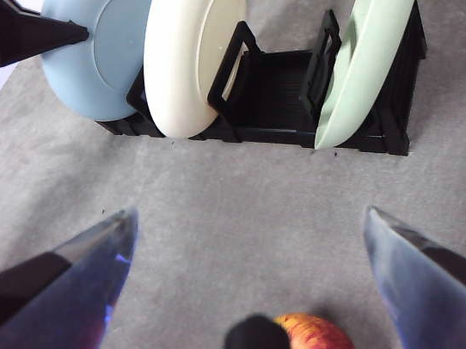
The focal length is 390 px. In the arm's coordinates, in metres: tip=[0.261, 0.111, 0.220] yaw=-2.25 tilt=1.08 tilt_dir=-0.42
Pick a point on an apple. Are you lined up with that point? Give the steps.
Apple: pixel (314, 333)
Where the gripper would land, going straight down: (372, 335)
Gap right in the image ≈ -0.026 m
Gap up in the image ≈ -0.007 m
Image right, in the arm's axes = (cos(yaw), sin(yaw)) = (cos(-2.25), sin(-2.25)) = (-0.628, -0.778)
Image up, in the arm's axes = (-sin(yaw), cos(yaw)) = (0.778, -0.628)
Move = gap right * image right + gap up * image up = -0.026 * (-0.628, -0.778) + (-0.007) * (0.778, -0.628) = (0.011, 0.025) m
New position = tip + move = (0.261, 0.111) + (0.011, 0.025) = (0.272, 0.136) m
Distance to move = sqrt(0.011^2 + 0.025^2) = 0.027 m
Lined up (within 0.02 m)? 0.027 >= 0.02, so no
